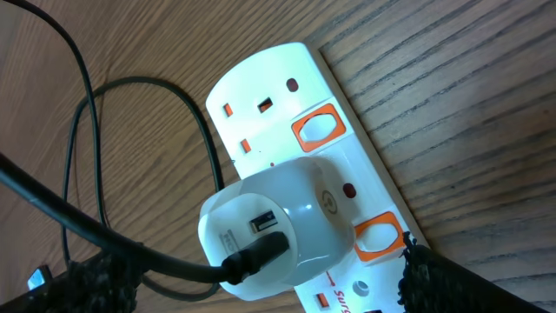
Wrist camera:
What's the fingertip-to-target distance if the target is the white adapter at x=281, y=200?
2.0 cm
